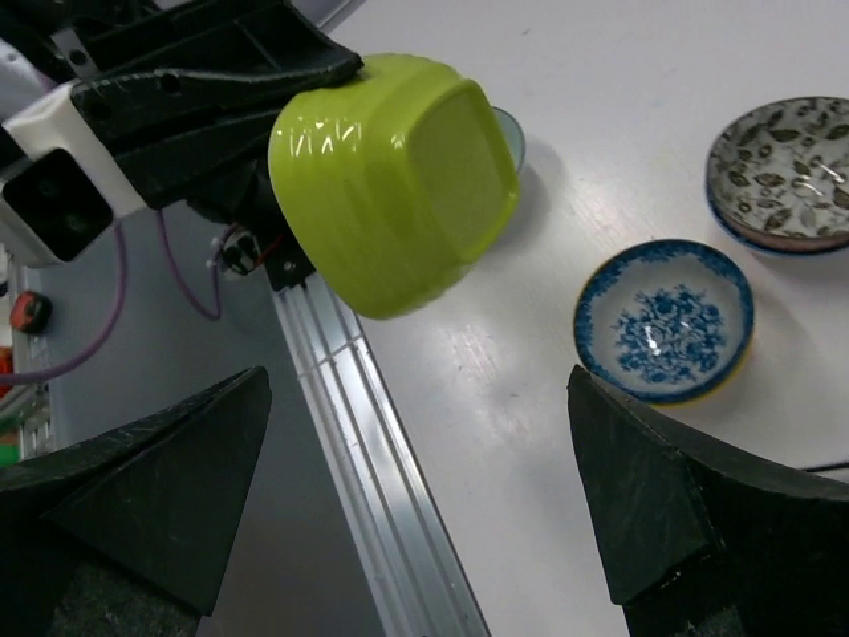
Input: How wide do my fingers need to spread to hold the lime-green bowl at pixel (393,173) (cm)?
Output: 9.3cm
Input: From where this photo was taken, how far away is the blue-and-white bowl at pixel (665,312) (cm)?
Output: 39.9cm
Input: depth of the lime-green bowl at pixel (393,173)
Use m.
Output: 0.172m
